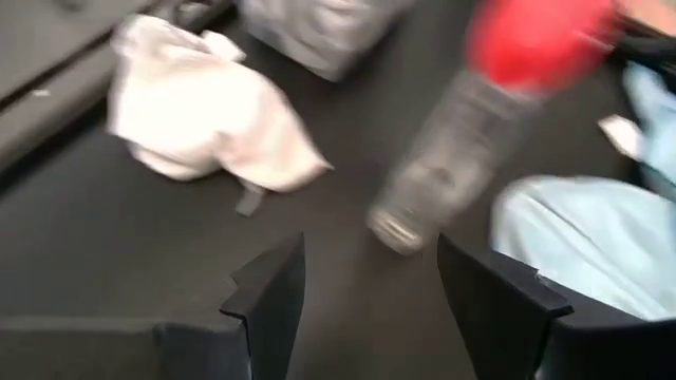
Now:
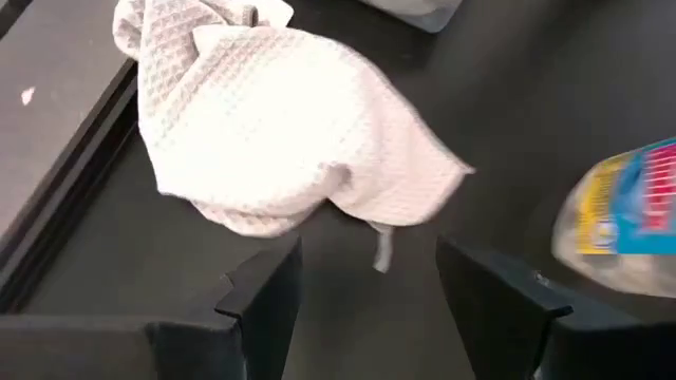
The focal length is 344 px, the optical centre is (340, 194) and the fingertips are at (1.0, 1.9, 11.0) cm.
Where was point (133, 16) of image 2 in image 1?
[137, 36]
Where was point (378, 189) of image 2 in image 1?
[253, 158]
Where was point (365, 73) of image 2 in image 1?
[269, 92]
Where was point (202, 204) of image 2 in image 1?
[140, 146]
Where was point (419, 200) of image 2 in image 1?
[283, 173]
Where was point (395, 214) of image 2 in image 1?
[263, 178]
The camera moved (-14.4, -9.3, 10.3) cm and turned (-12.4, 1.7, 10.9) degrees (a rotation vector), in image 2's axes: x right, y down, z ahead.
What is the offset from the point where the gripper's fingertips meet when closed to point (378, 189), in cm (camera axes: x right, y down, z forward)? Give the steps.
In image 1: (253, 158)
Lens distortion: small
Corrected for the turn = (253, 158) rotated by (12.4, -1.7, -10.9) degrees = (225, 99)
Shift in x = 225 − 378 = -153 px
Pixels from centre = 225 − 340 = -115 px
Depth = (focal length × move right − pixels from centre × move ahead) / shift = (344 × (-14.4) − (-115) × 10.3) / (-153) = (-4953.6 − (-1184.5)) / (-153) = -3769.1 / (-153) = 24.6 cm
Right of the camera = (x − centre x) × depth / focal length = (378 − 340) × 24.6 / 344 = 2.7 cm
Down from the camera = (y − centre y) × depth / focal length = (189 − 194) × 24.6 / 344 = -0.4 cm
From the fingertips = (right, down, depth) − fingertips = (2.7, -0.4, 24.6) − (1.0, 1.9, 11.0) = (1.7, -2.3, 13.6) cm
Between the fingers? no
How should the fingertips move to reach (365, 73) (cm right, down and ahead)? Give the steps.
In image 1: (269, 92)
Lens distortion: small
Corrected for the turn = (269, 92) rotated by (12.4, -1.7, -10.9) degrees = (224, 22)
Shift in x = 224 − 365 = -141 px
Pixels from centre = 224 − 340 = -116 px
Depth = (focal length × move right − pixels from centre × move ahead) / shift = (344 × (-14.4) − (-116) × 10.3) / (-141) = (-4953.6 − (-1194.8)) / (-141) = -3758.8 / (-141) = 26.7 cm
Right of the camera = (x − centre x) × depth / focal length = (365 − 340) × 26.7 / 344 = 1.9 cm
Down from the camera = (y − centre y) × depth / focal length = (73 − 194) × 26.7 / 344 = -9.4 cm
From the fingertips = (right, down, depth) − fingertips = (1.9, -9.4, 26.7) − (1.0, 1.9, 11.0) = (0.9, -11.3, 15.7) cm
Between the fingers? no
